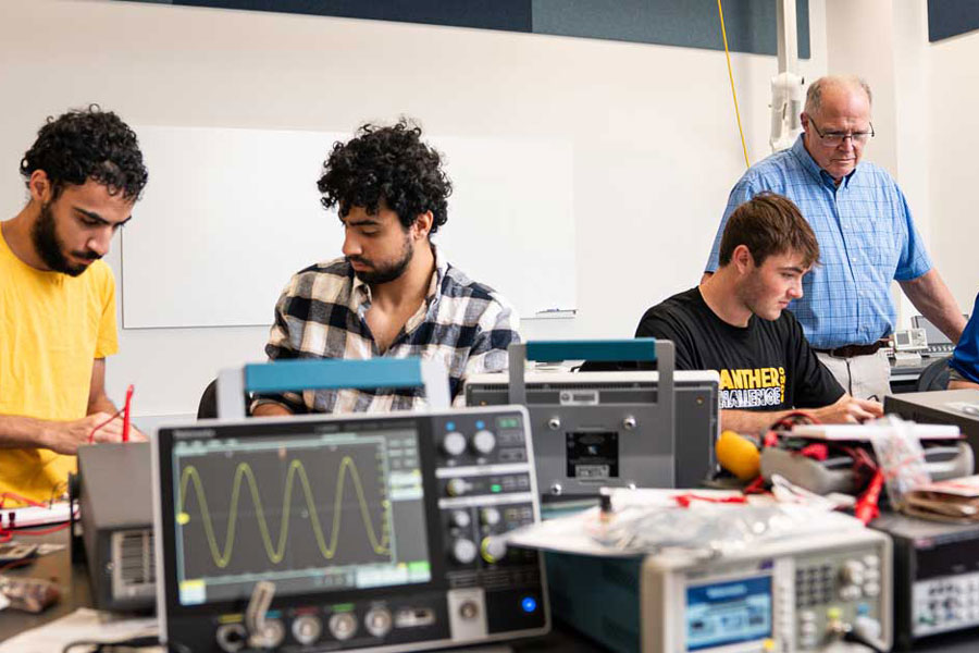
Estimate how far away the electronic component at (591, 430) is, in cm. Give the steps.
Endpoints: (465, 404), (718, 393)
True size ≈ 35.4 cm
Size in pixels = √((718 − 465)² + (404 − 393)²) = 253 px
Focal length ≈ 940 px
Distance from the camera = focal length × true size / size in pixels = 940 × 35.4 / 253 = 131.5 cm
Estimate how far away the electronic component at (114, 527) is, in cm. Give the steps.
Endpoints: (113, 443), (118, 613)
True size ≈ 18.2 cm
Size in pixels = √((118 − 113)² + (613 − 443)²) = 170 px
Distance from the camera = focal length × true size / size in pixels = 940 × 18.2 / 170 = 100.6 cm
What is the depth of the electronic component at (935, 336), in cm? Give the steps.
Endpoints: (910, 318), (950, 354)
True size ≈ 24.9 cm
Size in pixels = √((950 − 910)² + (354 − 318)²) = 54 px
Distance from the camera = focal length × true size / size in pixels = 940 × 24.9 / 54 = 433.4 cm
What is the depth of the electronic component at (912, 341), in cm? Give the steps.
Endpoints: (893, 339), (927, 339)
True size ≈ 15.0 cm
Size in pixels = 927 − 893 = 34 px
Distance from the camera = focal length × true size / size in pixels = 940 × 15.0 / 34 = 414.7 cm
